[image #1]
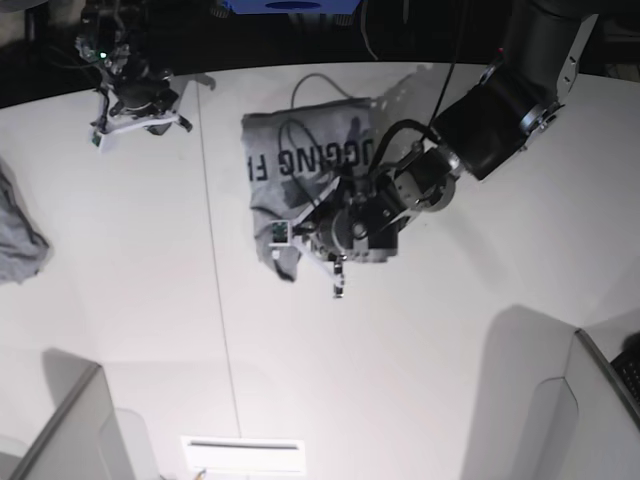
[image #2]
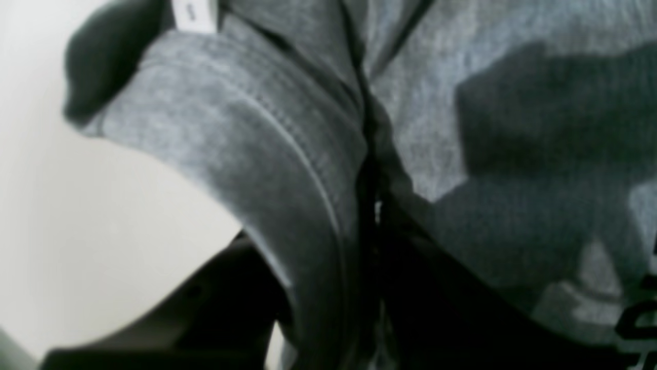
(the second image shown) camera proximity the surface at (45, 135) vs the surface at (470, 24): surface at (470, 24)
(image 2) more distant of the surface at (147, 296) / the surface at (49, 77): surface at (147, 296)
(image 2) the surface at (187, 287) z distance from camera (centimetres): 6
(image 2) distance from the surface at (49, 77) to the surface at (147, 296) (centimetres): 15
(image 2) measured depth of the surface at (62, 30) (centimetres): 13
